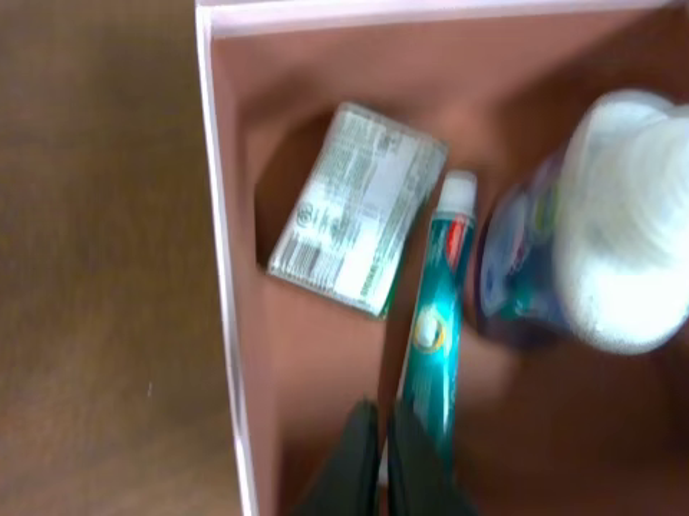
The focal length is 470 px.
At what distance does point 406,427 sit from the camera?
0.078m

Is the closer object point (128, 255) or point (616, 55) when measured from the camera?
point (616, 55)

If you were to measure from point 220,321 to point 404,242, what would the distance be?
94 millimetres

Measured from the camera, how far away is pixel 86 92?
24.8cm

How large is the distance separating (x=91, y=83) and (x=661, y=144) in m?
0.257

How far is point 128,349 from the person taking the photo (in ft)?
0.729

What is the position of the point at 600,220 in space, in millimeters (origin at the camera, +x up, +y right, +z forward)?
(10, 67, 116)

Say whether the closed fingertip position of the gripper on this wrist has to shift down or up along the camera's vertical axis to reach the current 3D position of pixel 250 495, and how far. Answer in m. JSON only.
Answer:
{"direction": "down", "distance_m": 0.028}

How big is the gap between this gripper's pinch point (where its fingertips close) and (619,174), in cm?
8.4

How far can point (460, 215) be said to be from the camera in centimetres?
21.1

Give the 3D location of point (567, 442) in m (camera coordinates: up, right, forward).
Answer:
(-0.088, 0.107, 0.212)

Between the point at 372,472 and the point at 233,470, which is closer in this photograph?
the point at 372,472

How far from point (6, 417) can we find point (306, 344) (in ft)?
0.436

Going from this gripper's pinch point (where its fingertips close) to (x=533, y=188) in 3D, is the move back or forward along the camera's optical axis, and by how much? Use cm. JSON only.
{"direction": "forward", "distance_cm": 7.1}

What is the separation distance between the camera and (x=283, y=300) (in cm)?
22.5

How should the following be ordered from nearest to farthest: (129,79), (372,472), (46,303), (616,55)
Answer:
(372,472)
(616,55)
(46,303)
(129,79)

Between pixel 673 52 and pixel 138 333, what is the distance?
0.848 ft

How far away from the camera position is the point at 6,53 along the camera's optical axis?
0.252 metres

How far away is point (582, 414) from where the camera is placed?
8.45 inches

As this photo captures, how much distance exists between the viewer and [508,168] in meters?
0.237

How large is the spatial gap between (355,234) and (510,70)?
0.105m

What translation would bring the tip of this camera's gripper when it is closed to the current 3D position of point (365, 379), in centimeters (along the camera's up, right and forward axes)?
(-2.3, 0.2, 12.3)

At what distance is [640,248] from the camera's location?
0.107 meters

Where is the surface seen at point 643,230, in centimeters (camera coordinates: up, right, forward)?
(0.7, 7.2, 10.5)

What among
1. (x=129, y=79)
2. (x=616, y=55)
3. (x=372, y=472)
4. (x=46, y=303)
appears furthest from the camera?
(x=129, y=79)

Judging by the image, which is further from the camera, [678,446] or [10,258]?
[10,258]

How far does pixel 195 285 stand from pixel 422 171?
0.119 metres
